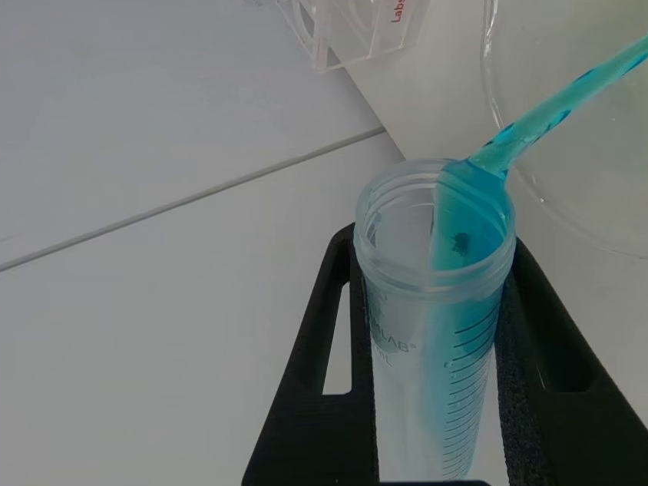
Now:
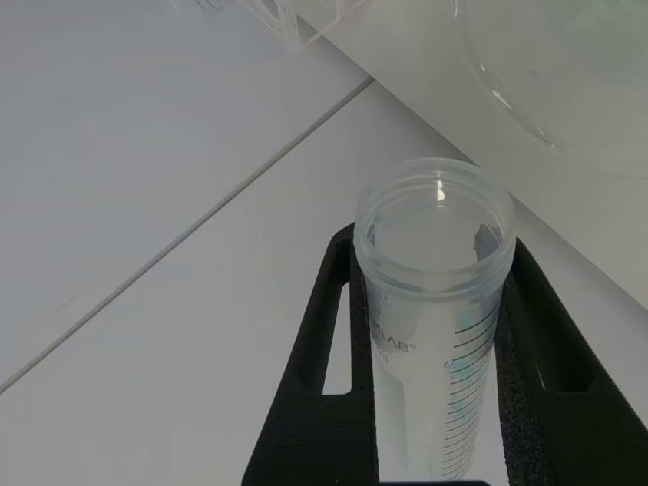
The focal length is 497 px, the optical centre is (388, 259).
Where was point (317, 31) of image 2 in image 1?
[341, 63]
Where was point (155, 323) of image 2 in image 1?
[82, 297]
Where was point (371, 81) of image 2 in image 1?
[382, 130]
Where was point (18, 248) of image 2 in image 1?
out of view
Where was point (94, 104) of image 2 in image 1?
[105, 65]
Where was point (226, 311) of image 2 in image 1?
[163, 306]
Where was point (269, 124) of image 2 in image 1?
[270, 138]
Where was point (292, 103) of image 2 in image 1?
[300, 126]
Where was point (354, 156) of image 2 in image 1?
[344, 194]
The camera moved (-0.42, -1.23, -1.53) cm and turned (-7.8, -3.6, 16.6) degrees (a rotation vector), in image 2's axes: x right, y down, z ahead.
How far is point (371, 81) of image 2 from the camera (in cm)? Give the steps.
Same point in image 1: (382, 130)
Lens distortion: small
Corrected for the turn = (382, 130) rotated by (7.8, 3.6, -16.6) degrees = (365, 59)
Disparity in y = 59 - 81 = -22 px
Pixels from centre = 59 - 259 = -200 px
Depth = (focal length * move down - pixels from centre * move ahead) / disparity = (497 * (-1.23) - (-200) * (-1.53)) / (-22) = (-611.31 - 306) / (-22) = -917.31 / (-22) = 41.7 cm
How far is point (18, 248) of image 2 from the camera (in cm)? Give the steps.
Same point in image 1: out of view, so can't triangulate
Depth ~ 35.7 cm
